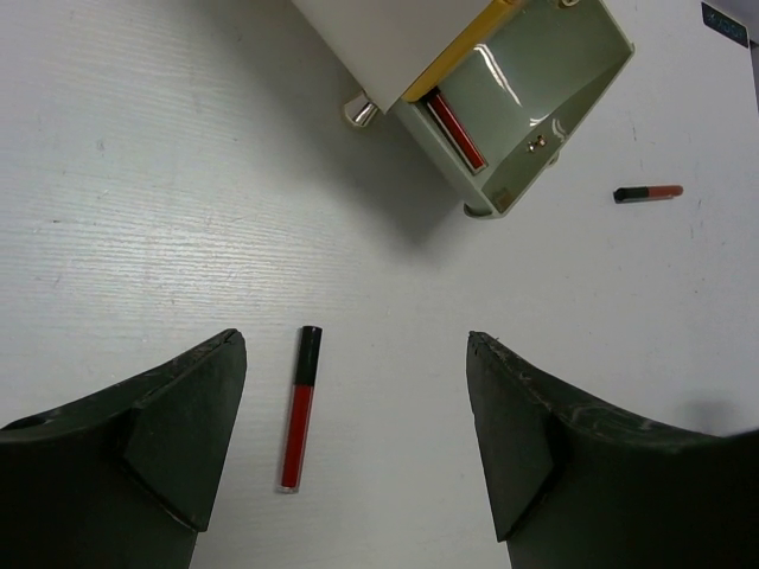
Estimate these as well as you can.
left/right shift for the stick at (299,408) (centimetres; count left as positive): 4
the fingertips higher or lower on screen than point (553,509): higher
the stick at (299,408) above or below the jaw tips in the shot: below
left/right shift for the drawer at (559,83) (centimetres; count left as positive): -16
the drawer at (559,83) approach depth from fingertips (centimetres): 30
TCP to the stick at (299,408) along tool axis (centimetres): 5
